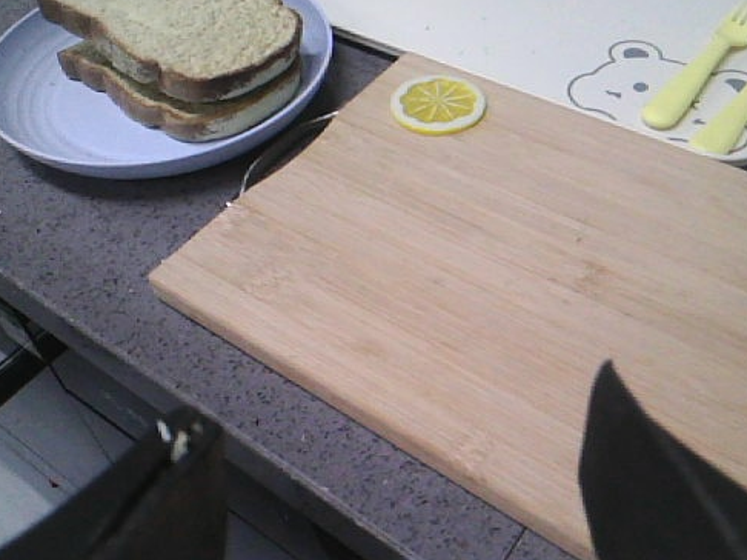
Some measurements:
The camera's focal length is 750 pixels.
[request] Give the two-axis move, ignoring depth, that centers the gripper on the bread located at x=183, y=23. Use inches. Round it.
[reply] left by 5 in, up by 1 in
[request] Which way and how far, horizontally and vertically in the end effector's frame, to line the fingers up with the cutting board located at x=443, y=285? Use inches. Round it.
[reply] right by 1 in, down by 3 in
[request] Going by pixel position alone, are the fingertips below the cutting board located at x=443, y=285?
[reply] yes
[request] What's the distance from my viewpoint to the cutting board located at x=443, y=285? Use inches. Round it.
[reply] 15 in
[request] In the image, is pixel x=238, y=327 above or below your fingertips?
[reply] above
